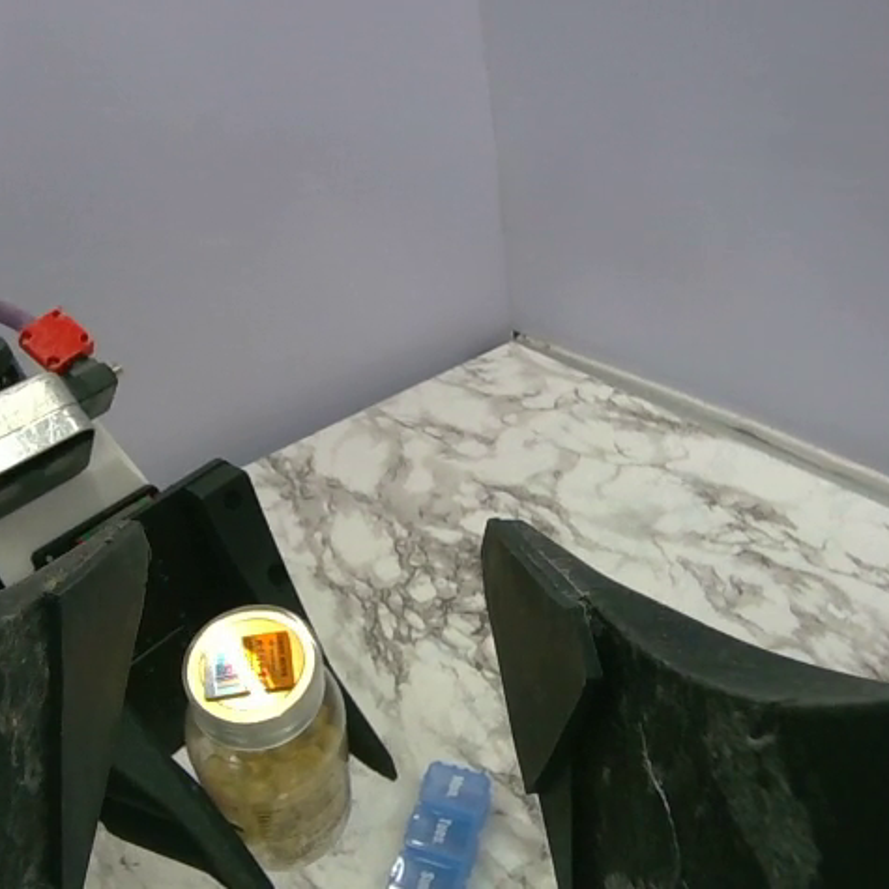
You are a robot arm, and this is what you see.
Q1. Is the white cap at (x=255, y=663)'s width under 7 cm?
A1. yes

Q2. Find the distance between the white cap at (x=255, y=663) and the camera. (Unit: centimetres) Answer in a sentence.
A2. The white cap at (x=255, y=663) sits about 20.8 cm away.

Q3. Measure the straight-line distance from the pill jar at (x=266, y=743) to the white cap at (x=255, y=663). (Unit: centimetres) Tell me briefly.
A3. Roughly 2.2 cm in a straight line.

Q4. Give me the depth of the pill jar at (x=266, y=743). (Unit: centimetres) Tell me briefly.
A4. Roughly 20.3 cm.

